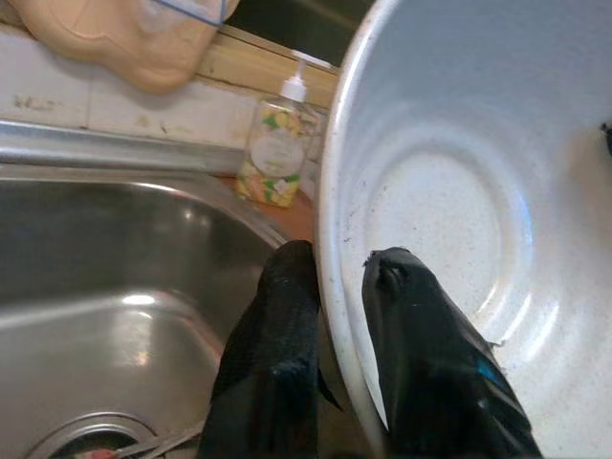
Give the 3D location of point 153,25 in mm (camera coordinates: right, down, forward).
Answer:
(-165, -218, 406)

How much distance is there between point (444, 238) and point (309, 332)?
0.291 feet

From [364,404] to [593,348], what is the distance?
12.0cm

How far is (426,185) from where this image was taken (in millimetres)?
133

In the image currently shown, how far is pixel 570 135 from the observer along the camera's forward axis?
140 millimetres

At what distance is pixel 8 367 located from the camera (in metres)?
0.348

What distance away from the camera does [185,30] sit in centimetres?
43.2

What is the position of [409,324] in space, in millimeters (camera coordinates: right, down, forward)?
(17, 16, 66)

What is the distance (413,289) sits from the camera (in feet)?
0.239

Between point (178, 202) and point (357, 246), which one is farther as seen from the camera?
point (178, 202)

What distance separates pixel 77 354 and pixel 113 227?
132 millimetres

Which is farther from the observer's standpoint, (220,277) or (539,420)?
(220,277)

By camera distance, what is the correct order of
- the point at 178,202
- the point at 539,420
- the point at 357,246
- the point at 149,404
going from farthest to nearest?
1. the point at 178,202
2. the point at 149,404
3. the point at 539,420
4. the point at 357,246

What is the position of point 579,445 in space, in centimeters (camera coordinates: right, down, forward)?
(9.1, 7.2, 13.0)

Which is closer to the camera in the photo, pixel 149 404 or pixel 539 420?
pixel 539 420

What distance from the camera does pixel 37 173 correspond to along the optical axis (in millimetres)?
353

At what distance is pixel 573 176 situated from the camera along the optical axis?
5.71 inches

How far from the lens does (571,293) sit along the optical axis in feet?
0.487

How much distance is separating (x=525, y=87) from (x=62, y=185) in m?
0.378

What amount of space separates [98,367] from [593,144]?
431 millimetres

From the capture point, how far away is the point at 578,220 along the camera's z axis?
0.148 meters

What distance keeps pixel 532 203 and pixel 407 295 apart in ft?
0.344

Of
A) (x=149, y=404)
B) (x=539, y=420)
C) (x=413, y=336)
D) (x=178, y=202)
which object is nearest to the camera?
(x=413, y=336)
